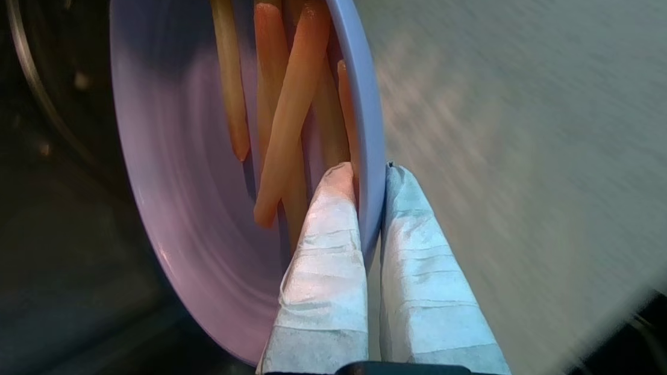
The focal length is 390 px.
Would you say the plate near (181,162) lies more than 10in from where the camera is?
no
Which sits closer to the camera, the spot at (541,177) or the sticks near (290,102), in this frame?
sticks near (290,102)
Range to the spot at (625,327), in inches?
9.4
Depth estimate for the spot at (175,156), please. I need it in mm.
213
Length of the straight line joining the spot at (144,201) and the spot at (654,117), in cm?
28.6
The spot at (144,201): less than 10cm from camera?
no
